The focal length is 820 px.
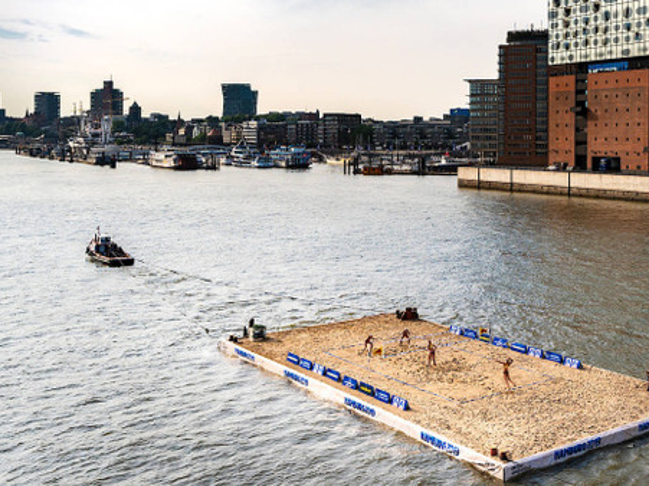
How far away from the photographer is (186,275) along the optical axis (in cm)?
7300

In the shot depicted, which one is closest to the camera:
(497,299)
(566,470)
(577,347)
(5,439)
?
(566,470)

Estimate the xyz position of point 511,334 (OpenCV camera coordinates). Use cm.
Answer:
(1154, 564, 5006)

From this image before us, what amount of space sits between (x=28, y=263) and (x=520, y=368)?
5536 centimetres

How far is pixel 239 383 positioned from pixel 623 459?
62.8ft

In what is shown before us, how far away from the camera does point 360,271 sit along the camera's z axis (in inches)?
2915

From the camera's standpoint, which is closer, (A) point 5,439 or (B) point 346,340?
(A) point 5,439

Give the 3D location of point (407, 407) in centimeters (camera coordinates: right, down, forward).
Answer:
(361, 713, 3528)

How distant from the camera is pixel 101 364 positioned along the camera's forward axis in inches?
1808

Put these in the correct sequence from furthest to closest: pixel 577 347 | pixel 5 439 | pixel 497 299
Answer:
pixel 497 299
pixel 577 347
pixel 5 439

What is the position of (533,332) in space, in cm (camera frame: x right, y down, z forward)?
(1295, 559, 5031)

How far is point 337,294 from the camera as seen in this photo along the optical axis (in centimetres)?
6367

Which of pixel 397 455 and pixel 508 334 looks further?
pixel 508 334

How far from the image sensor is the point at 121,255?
80.1 metres

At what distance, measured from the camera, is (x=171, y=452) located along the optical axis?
3353 cm

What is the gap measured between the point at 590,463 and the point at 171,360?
24.5 m

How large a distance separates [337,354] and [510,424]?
519 inches

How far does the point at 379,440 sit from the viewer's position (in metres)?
33.5

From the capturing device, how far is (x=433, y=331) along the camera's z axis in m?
49.4

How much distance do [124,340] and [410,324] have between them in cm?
1777

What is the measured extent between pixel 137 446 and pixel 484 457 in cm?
1426

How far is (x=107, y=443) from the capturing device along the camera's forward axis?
114ft

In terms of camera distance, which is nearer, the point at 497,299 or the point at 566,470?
the point at 566,470
